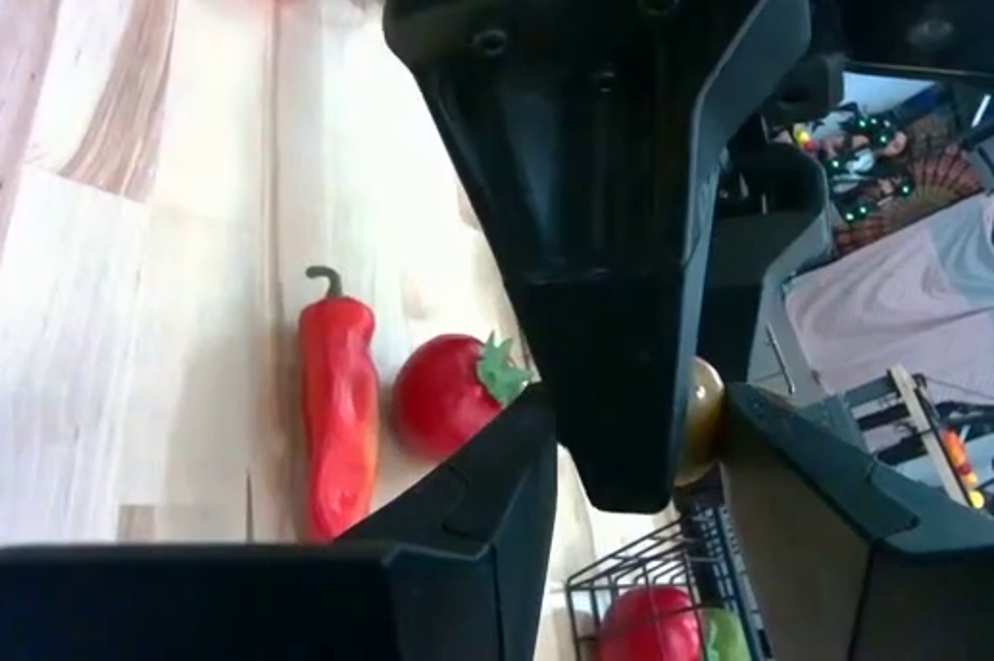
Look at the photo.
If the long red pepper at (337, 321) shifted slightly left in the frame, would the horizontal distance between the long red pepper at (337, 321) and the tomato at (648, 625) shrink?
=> no
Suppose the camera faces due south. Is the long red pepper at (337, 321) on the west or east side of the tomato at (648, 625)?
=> east
